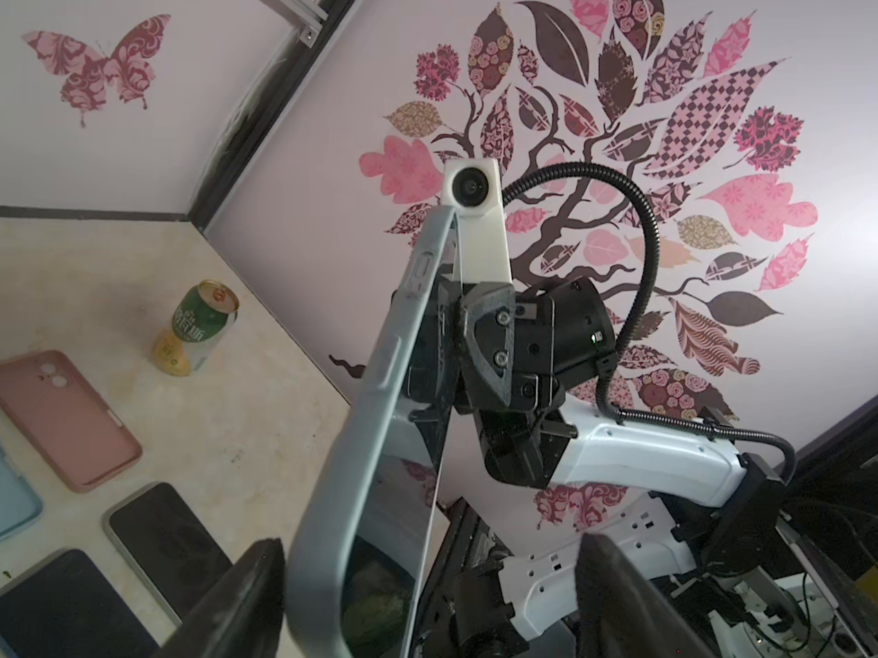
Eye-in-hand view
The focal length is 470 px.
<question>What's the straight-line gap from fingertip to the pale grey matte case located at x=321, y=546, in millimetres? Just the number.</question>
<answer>27</answer>
